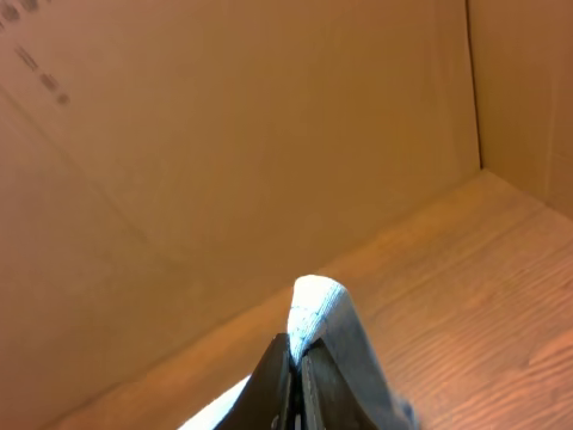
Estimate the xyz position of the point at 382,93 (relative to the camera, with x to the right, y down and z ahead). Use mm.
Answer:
(164, -207, 655)

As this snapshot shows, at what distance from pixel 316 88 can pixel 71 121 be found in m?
0.351

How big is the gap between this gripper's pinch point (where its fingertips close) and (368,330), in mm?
646

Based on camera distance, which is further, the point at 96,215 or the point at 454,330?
the point at 454,330

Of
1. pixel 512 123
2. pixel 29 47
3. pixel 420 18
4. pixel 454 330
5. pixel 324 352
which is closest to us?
pixel 324 352

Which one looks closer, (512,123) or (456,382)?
(456,382)

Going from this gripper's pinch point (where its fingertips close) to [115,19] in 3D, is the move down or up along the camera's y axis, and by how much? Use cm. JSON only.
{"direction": "up", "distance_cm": 26.4}

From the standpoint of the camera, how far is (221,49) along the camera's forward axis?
1.706ft

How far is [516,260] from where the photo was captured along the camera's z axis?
679 mm

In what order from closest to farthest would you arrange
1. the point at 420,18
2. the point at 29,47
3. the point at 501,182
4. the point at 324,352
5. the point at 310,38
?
1. the point at 324,352
2. the point at 29,47
3. the point at 310,38
4. the point at 420,18
5. the point at 501,182

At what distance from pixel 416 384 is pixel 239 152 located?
18.16 inches

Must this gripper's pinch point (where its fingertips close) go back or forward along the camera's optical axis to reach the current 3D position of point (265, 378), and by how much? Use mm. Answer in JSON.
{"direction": "back", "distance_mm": 26}

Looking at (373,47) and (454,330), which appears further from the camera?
(454,330)

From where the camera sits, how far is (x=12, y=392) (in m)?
0.741

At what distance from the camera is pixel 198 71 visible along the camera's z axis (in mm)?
526

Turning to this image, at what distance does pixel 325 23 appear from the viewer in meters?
0.548

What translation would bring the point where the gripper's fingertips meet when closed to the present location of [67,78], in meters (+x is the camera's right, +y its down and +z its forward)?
(-0.271, -0.202, 0.383)

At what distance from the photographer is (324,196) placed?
73.8cm

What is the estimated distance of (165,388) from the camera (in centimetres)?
78.7

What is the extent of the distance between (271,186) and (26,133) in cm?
36.2

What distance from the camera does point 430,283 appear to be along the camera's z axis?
717mm

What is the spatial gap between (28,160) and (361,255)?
61.4 cm

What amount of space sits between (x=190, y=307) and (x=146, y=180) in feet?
0.988

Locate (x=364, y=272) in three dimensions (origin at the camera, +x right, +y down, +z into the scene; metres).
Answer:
(0.161, 0.119, 0.794)

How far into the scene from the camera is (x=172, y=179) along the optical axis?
2.001 feet

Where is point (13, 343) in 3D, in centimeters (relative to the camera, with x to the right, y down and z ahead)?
(-47.4, 22.3, 67.9)

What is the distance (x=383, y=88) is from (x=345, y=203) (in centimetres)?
22.9
